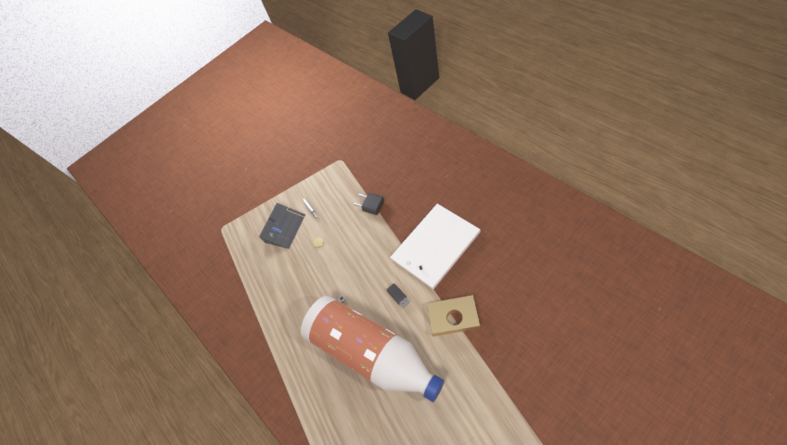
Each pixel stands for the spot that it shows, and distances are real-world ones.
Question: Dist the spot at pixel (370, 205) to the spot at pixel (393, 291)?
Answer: Around 15.5cm.

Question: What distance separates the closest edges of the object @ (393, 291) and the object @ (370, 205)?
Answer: Around 12.8cm.

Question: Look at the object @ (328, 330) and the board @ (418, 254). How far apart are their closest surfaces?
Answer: Around 9.1cm.

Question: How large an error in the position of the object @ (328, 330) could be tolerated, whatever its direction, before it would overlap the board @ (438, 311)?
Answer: Around 3.4cm.

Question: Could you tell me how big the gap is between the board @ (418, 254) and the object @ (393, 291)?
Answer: Around 2.8cm.

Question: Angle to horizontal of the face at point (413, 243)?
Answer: Around 0 deg.

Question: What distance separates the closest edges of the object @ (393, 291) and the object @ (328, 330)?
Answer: Around 4.8cm.

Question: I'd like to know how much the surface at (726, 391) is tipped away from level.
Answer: Around 0 deg.

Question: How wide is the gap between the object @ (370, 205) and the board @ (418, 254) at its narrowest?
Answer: Around 7.1cm.

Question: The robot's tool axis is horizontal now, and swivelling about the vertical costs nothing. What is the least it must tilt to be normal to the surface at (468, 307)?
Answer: Around 90 deg.

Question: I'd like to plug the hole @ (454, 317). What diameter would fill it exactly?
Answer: Around 2.2cm.

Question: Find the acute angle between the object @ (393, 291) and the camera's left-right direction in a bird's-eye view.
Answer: Around 51 deg.

